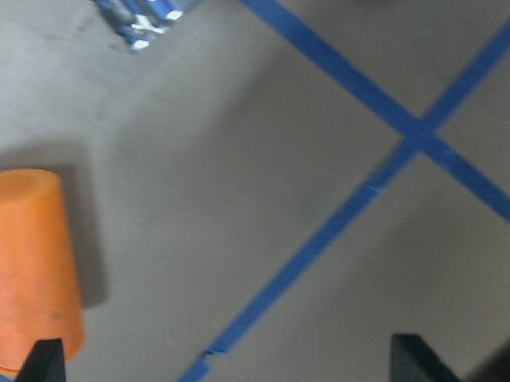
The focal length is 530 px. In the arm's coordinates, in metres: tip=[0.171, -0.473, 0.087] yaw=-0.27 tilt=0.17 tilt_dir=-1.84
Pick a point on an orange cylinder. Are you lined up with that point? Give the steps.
Orange cylinder: pixel (10, 219)
Where the gripper would land: (207, 218)
Gap right in the image ≈ -0.081 m
Gap up in the image ≈ 0.017 m
Image right, in the arm's axes = (cos(yaw), sin(yaw)) = (cos(-0.27), sin(-0.27)) = (0.964, -0.267)
Image up, in the arm's axes = (-sin(yaw), cos(yaw)) = (0.267, 0.964)
Move = gap right × image right + gap up × image up = -0.081 × (0.964, -0.267) + 0.017 × (0.267, 0.964) = (-0.074, 0.038) m
New position = tip + move = (0.171, -0.473) + (-0.074, 0.038) = (0.097, -0.435) m
Length of the move = √((-0.074)² + 0.038²) = 0.083 m
Lined up (within 0.02 m)? 0.083 ≥ 0.02, so no
